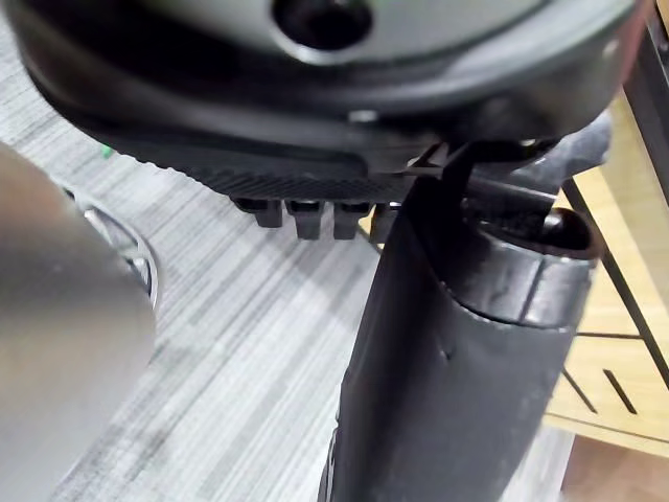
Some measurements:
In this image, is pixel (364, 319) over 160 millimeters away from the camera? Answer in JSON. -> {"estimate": false}
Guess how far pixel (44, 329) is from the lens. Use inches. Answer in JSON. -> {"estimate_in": 6.6}
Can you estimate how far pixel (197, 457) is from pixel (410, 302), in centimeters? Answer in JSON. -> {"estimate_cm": 71.9}
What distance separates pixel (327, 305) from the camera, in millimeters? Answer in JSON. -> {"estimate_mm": 747}
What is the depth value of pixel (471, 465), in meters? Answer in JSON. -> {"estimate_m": 0.063}
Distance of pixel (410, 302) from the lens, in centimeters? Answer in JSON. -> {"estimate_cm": 6.0}
